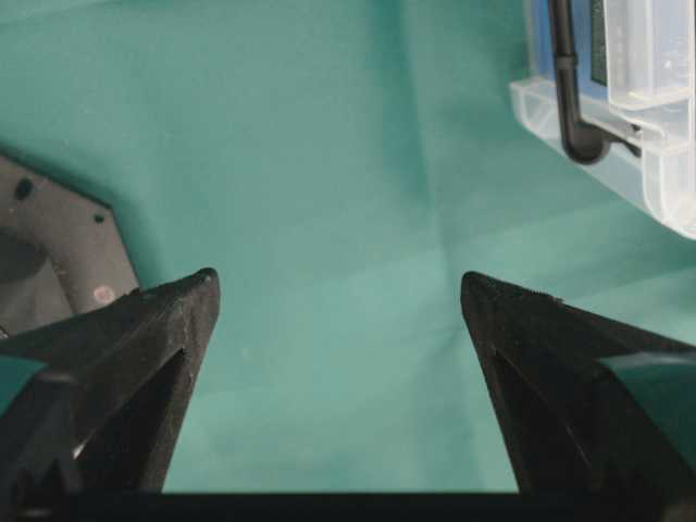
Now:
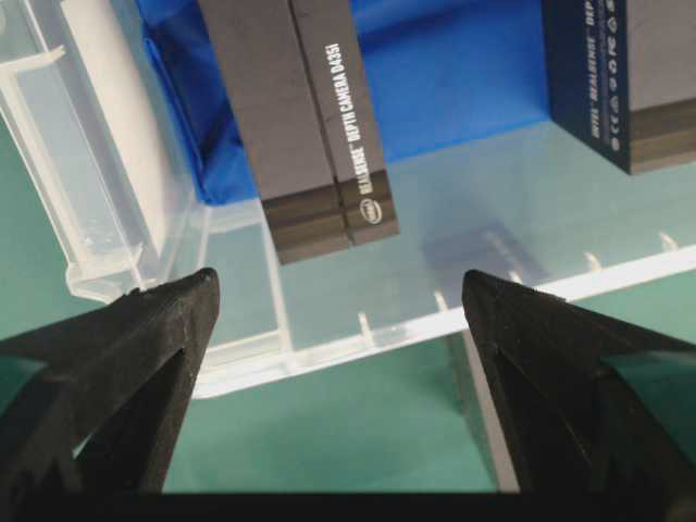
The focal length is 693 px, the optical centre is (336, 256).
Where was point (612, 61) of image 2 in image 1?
out of view
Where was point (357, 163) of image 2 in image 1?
out of view
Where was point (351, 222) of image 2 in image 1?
out of view
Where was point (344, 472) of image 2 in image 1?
hidden
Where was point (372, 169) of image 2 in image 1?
out of view
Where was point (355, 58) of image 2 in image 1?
out of view
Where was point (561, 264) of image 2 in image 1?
out of view
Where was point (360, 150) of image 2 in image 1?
out of view
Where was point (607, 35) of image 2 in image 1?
out of view
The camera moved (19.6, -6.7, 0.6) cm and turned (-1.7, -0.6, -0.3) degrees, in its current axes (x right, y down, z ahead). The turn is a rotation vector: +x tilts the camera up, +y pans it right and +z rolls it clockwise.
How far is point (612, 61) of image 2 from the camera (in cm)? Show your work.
Same point in image 1: out of view, so can't triangulate
Depth ≈ 28.5 cm
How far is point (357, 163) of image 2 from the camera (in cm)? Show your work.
Same point in image 1: out of view, so can't triangulate
Depth ≈ 27.7 cm
